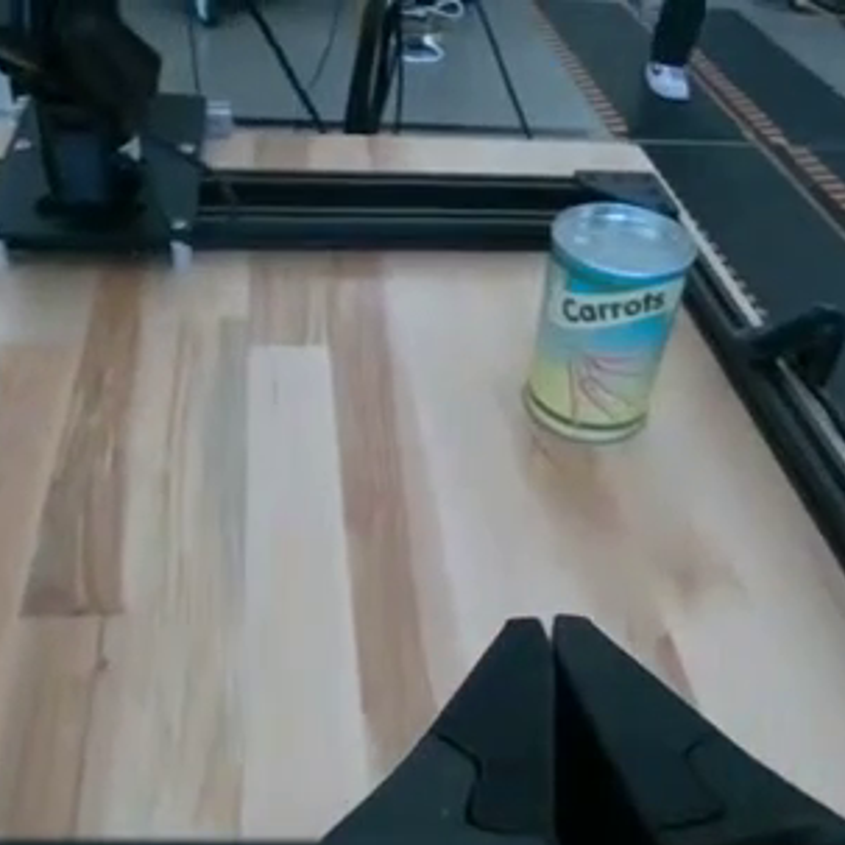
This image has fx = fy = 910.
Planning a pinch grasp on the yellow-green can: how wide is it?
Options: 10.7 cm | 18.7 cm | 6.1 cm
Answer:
6.1 cm
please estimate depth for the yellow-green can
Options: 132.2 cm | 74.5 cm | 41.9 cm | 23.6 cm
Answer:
41.9 cm
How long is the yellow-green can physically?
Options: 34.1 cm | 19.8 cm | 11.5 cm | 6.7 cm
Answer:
11.5 cm
